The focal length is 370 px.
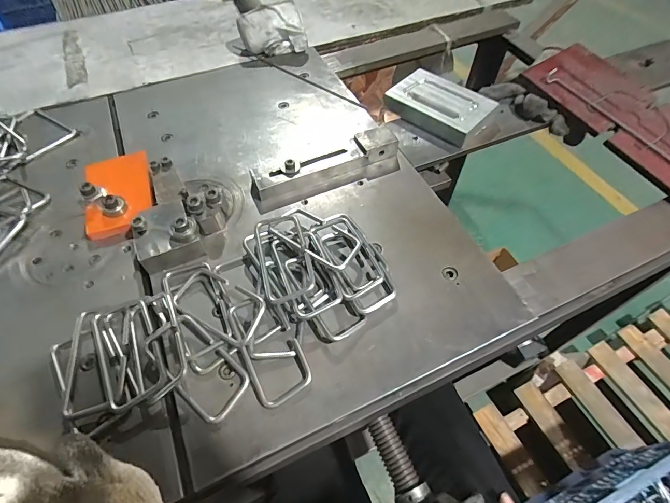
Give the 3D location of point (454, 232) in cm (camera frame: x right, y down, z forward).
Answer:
(14.1, -2.3, 43.2)

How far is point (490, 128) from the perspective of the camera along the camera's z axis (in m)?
0.542

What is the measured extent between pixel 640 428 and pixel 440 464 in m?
0.959

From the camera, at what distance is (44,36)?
71.9 cm

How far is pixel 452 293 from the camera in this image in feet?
1.287

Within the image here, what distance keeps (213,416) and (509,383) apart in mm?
1091

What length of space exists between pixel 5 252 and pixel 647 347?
61.59 inches

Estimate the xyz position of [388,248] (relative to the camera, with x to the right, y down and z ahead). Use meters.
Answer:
(0.062, -0.004, 0.423)

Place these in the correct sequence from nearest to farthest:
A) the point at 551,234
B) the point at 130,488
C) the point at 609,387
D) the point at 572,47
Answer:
the point at 130,488 < the point at 572,47 < the point at 609,387 < the point at 551,234

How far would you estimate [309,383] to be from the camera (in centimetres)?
33.6

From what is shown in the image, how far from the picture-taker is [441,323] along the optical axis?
1.218 ft

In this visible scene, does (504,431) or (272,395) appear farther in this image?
(504,431)

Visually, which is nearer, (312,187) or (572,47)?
(312,187)

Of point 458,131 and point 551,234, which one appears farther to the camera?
point 551,234

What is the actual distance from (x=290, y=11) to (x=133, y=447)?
2.239 ft

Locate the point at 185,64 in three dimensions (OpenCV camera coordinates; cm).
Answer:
(-27.0, -33.9, 66.4)

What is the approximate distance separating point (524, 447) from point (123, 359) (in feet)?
3.400

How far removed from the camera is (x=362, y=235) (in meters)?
0.425

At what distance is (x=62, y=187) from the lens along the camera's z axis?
47.9 centimetres

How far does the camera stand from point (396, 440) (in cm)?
47.6

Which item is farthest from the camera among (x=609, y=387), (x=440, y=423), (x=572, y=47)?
(x=609, y=387)

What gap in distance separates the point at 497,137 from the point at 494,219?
1.115 m

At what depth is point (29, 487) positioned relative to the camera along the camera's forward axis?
24.3 cm
